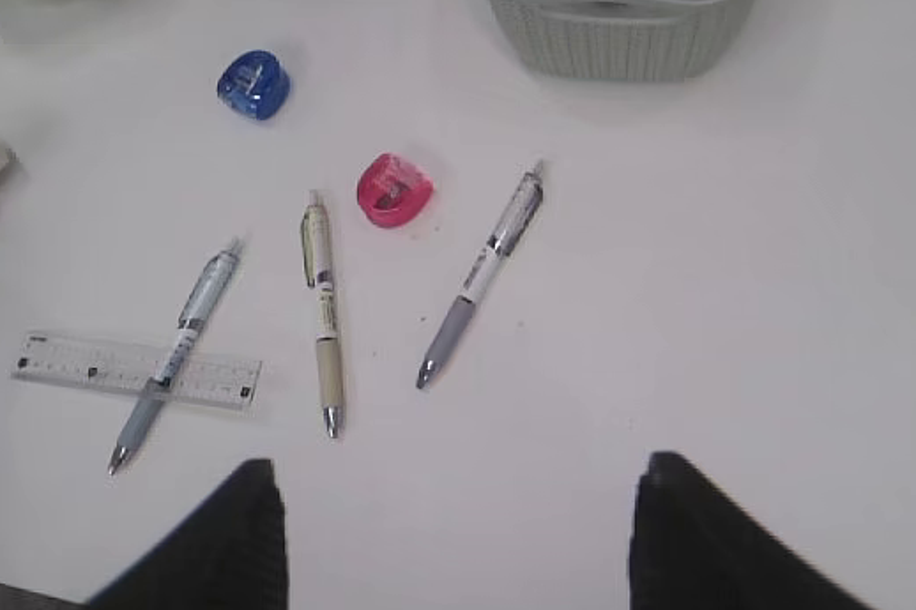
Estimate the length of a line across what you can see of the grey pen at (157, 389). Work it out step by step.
Real span ≈ 14.7 cm
Opposite edges: (115, 473), (233, 241)
Apparent span = sqrt((233 - 115)^2 + (473 - 241)^2) = 260 px
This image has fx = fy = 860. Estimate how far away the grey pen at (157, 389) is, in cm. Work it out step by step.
Depth = focal length * real span / apparent span = 860 * 14.7 / 260 = 48.6 cm
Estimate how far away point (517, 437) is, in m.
0.456
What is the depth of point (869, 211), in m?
0.462
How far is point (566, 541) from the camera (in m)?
0.435
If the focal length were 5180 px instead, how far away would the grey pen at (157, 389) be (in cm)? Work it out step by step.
Depth = focal length * real span / apparent span = 5180 * 14.7 / 260 = 292.9 cm
